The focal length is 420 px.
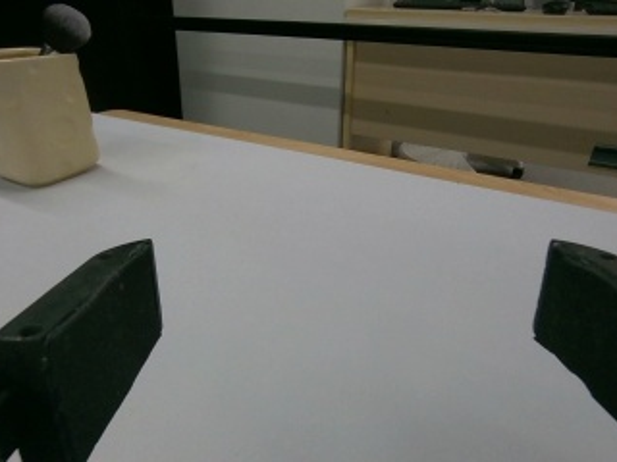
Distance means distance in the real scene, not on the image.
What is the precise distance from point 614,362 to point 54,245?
12.78 inches

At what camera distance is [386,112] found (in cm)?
152.1

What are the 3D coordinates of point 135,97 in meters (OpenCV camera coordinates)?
(-0.573, -0.445, 1.384)

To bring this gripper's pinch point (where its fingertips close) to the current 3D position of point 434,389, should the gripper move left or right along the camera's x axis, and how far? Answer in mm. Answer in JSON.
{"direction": "right", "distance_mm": 50}

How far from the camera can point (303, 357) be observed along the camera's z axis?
0.210 meters

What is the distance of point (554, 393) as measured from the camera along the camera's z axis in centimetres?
19.3

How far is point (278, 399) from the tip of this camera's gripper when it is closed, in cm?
10.3

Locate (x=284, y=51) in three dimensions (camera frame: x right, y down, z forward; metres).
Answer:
(-0.091, -0.679, 1.572)

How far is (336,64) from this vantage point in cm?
149.7

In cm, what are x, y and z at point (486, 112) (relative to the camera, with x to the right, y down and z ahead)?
(58.5, -38.9, 136.6)

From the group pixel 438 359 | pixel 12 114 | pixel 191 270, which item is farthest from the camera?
pixel 12 114

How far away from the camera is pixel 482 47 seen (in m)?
0.996

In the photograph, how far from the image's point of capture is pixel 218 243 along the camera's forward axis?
306 millimetres

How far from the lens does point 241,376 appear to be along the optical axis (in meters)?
0.199

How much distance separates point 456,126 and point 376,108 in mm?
288

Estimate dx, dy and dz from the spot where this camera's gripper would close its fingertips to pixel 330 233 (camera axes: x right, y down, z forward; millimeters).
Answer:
(8, -6, 209)

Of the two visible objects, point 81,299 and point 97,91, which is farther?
point 97,91

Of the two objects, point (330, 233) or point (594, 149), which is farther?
point (594, 149)

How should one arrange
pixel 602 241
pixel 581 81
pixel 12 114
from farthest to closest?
pixel 581 81, pixel 12 114, pixel 602 241

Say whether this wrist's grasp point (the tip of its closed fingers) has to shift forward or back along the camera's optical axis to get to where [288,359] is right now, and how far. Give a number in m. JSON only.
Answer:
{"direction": "forward", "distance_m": 0.097}

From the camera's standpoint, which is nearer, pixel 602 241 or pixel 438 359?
pixel 438 359

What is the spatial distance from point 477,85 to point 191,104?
119.6 centimetres

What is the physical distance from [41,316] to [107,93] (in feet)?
4.640

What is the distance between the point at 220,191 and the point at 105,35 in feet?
3.665

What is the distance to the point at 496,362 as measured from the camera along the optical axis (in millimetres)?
209

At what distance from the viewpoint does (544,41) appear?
0.941 metres

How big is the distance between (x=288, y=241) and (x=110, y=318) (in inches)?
9.31
